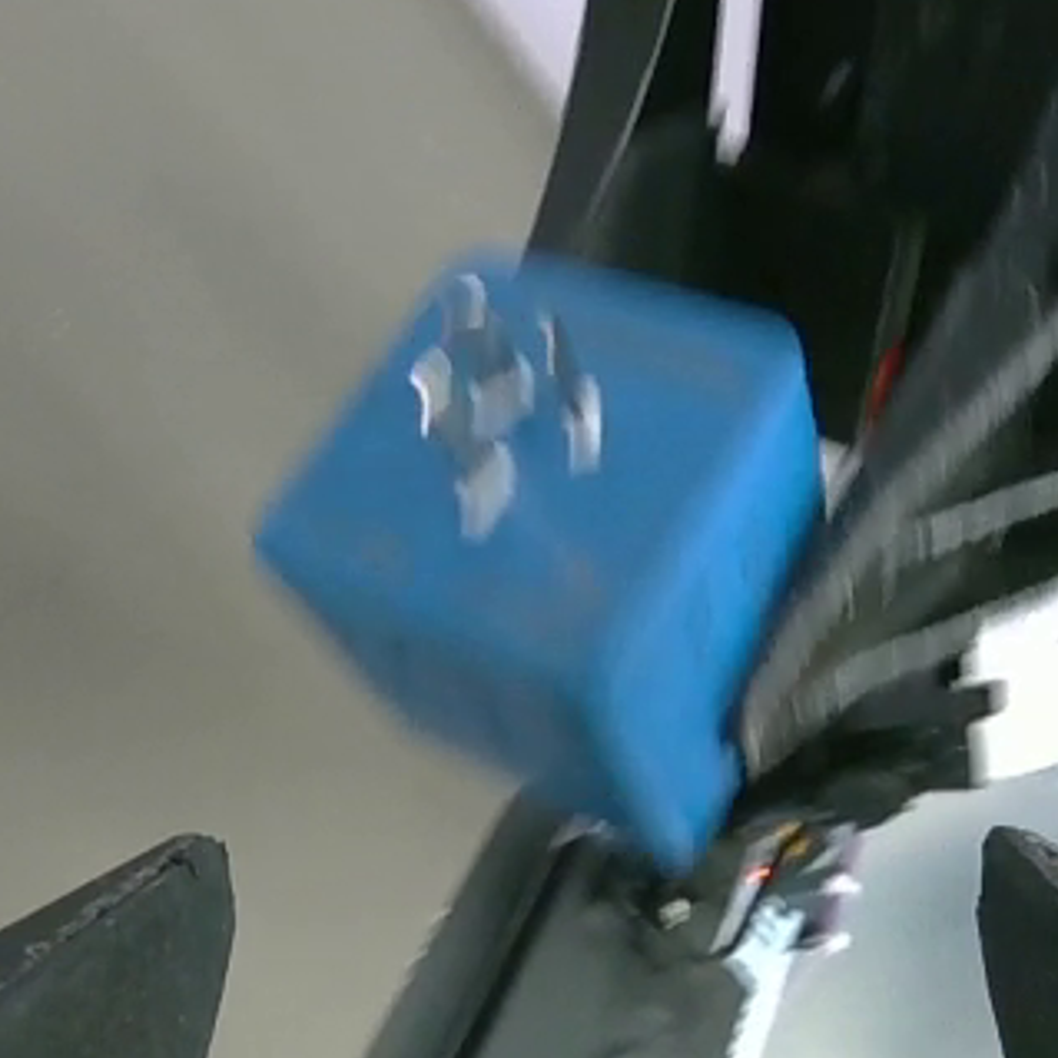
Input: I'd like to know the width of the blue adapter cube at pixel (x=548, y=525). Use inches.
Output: Just about 2.6 inches.
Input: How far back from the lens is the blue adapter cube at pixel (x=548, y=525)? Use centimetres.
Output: 16.5 centimetres from the camera.
